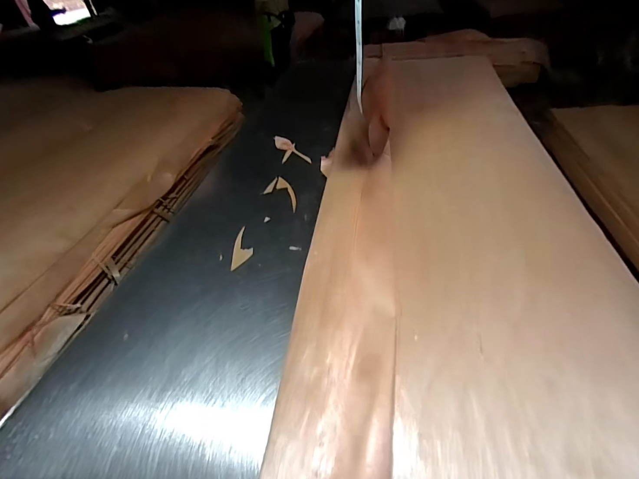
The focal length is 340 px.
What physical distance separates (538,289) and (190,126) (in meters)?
2.05

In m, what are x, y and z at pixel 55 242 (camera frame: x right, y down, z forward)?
(-1.067, 0.013, 1.357)

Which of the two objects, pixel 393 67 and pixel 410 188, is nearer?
pixel 410 188

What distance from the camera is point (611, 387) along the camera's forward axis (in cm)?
59.9

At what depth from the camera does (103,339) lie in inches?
30.16

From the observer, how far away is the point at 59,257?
132.4 centimetres

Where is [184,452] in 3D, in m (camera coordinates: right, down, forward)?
(-0.232, 0.367, 0.578)

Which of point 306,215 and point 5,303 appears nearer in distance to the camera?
point 306,215

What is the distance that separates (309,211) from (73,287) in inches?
40.88

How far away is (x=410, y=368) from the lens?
0.64m

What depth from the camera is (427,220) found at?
0.93 metres

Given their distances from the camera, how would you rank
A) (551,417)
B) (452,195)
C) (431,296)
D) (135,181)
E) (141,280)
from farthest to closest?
(135,181) > (452,195) > (141,280) > (431,296) > (551,417)

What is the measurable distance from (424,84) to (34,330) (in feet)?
6.96

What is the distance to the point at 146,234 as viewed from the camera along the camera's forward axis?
169.9cm

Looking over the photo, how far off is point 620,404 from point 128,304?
40.74 inches

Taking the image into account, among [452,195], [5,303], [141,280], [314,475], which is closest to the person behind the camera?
[314,475]

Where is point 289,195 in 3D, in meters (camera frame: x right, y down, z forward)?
(-0.100, -0.147, 1.117)

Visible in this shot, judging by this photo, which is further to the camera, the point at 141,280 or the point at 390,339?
the point at 141,280

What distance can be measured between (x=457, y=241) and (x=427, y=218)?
0.329 feet

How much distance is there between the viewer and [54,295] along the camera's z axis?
1276 mm

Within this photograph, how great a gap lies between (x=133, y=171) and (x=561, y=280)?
1.84 metres

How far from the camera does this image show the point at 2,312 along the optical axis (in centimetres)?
115.6

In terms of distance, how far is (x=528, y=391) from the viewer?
59.8cm
